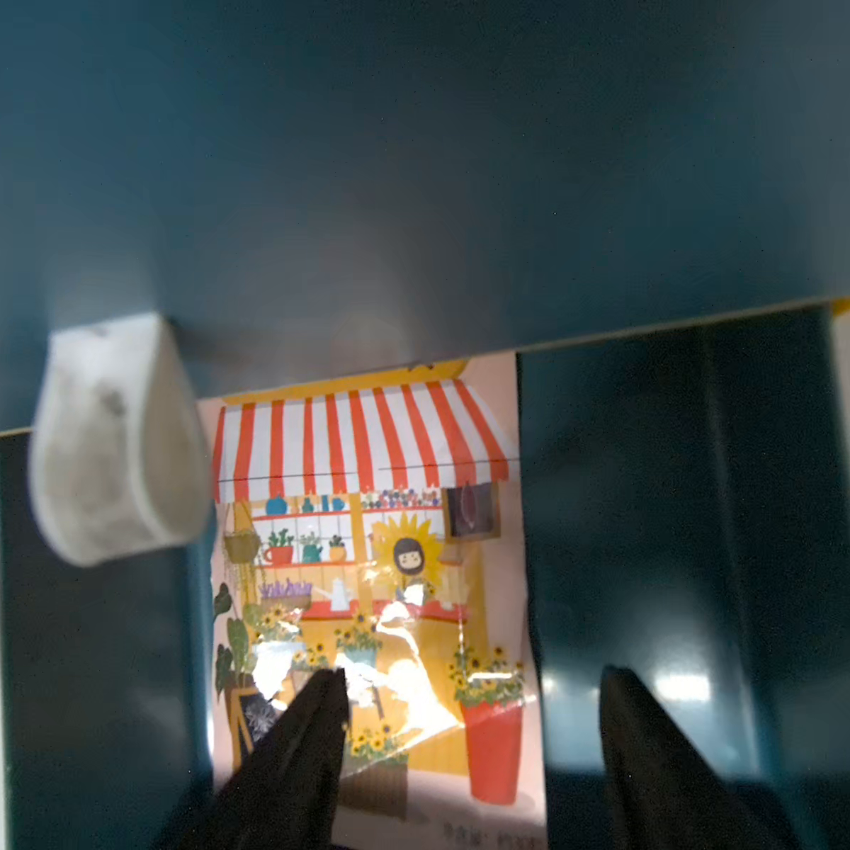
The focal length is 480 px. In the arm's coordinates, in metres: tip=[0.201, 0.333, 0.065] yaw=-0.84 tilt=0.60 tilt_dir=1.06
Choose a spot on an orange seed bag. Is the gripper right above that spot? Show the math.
Orange seed bag: at (375, 551)
Going straight down, the gripper lands at: (504, 614)
Gap right in the picture ≈ -0.043 m
Gap up in the picture ≈ 0.016 m
Picture right, in the arm's axes = (cos(yaw), sin(yaw)) = (cos(-0.84), sin(-0.84)) = (0.667, -0.745)
Picture up, in the arm's axes = (-sin(yaw), cos(yaw)) = (0.745, 0.667)
Move = gap right × picture right + gap up × picture up = -0.043 × (0.667, -0.745) + 0.016 × (0.745, 0.667) = (-0.017, 0.043) m
Goal = tip + move = (0.201, 0.333) + (-0.017, 0.043) = (0.184, 0.376) m
Length of the move = √((-0.017)² + 0.043²) = 0.046 m
Lined up (within 0.02 m)? 0.046 ≥ 0.02, so no
